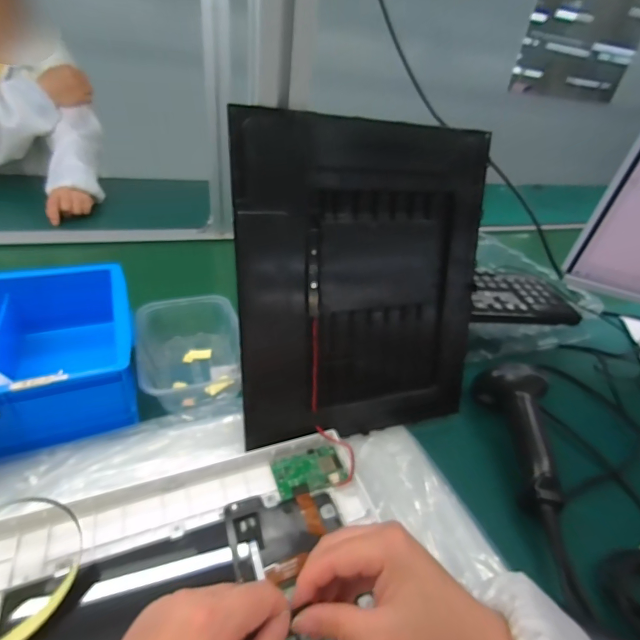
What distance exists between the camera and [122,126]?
4.953 feet

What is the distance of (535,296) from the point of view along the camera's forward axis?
0.526m

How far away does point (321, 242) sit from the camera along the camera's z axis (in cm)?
31.8

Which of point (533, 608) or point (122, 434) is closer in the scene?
point (533, 608)

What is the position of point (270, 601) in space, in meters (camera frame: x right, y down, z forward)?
(-0.026, 0.146, 0.194)

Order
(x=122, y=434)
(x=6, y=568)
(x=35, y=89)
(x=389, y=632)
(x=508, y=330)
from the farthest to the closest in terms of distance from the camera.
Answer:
(x=35, y=89) → (x=508, y=330) → (x=122, y=434) → (x=6, y=568) → (x=389, y=632)

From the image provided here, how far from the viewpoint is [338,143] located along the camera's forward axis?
0.299 metres

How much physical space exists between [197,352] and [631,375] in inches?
23.59

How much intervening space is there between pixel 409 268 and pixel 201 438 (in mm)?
259

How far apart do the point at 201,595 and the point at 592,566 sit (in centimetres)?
31.5

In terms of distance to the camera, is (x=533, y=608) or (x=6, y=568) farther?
(x=6, y=568)

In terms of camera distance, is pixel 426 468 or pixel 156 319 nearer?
pixel 426 468

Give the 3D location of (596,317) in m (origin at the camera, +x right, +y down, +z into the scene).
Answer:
(0.435, -0.003, 0.590)

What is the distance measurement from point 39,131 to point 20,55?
0.618 ft

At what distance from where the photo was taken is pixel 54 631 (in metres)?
0.250

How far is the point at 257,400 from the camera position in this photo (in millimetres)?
332

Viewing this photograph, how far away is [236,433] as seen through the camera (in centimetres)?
37.3

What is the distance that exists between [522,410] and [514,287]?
0.215 meters

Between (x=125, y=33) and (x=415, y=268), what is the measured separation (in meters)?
1.609

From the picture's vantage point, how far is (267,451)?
34.7cm

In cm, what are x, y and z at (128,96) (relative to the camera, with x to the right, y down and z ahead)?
(-74.8, -87.4, 146.7)

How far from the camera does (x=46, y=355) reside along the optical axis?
436 mm

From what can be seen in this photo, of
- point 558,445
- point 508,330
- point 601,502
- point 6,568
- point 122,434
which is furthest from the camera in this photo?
point 508,330
